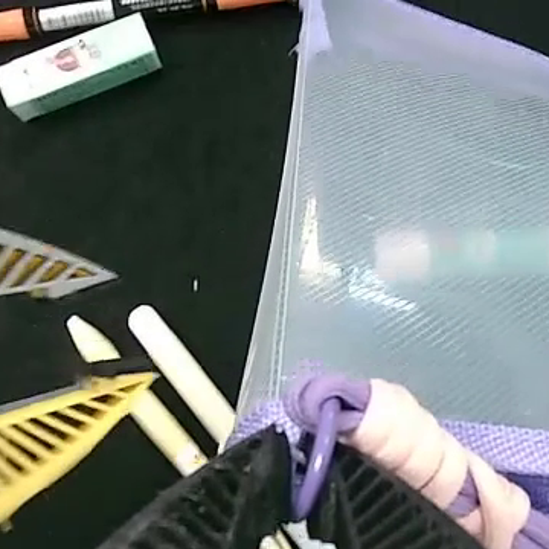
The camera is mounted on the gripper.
**Question:** Pick the farther one: the eraser at (112, 54) or the purple strap at (325, 404).
**Answer:** The eraser is farther.

**Question:** Need the eraser at (112, 54)'s length.
**Answer:** It comes to about 0.061m.

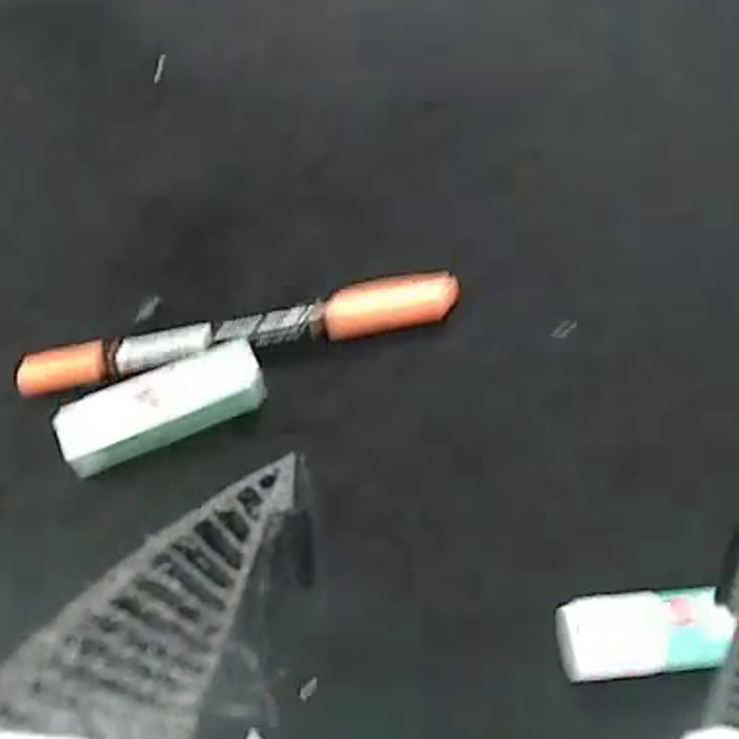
**Question:** Need the white-green eraser at (157, 409)'s length.
**Answer:** It comes to about 0.063m.

